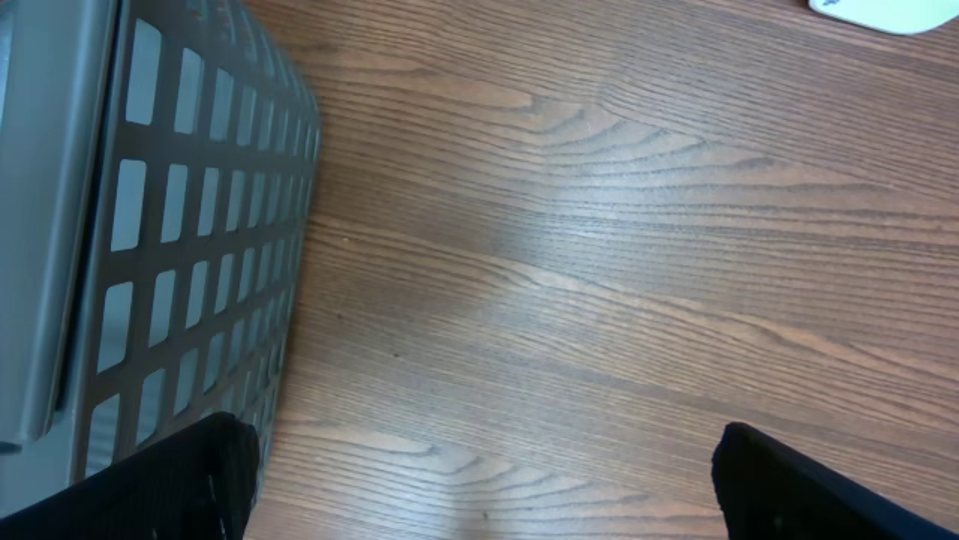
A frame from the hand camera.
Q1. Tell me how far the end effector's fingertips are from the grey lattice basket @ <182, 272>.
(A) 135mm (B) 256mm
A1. (A) 135mm

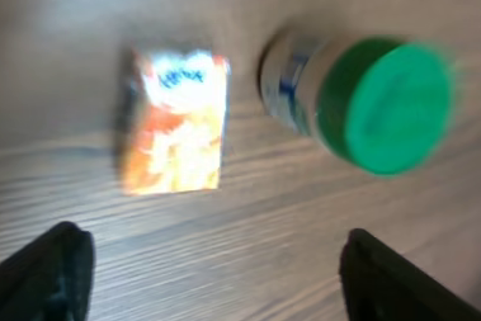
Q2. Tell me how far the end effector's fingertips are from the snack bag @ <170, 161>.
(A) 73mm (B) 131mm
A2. (B) 131mm

